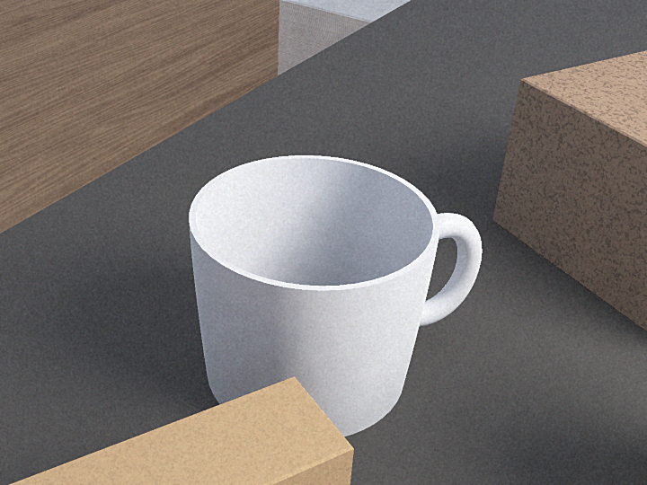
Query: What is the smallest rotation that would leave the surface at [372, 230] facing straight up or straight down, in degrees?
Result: 87°
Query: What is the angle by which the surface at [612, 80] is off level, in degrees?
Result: 0°
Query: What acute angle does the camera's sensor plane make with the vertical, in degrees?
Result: 34°
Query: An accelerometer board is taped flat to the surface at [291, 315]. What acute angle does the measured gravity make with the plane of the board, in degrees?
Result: 3°
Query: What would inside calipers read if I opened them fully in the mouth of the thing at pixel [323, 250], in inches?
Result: 3 inches
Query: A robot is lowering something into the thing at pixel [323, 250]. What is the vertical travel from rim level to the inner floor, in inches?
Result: 3 inches
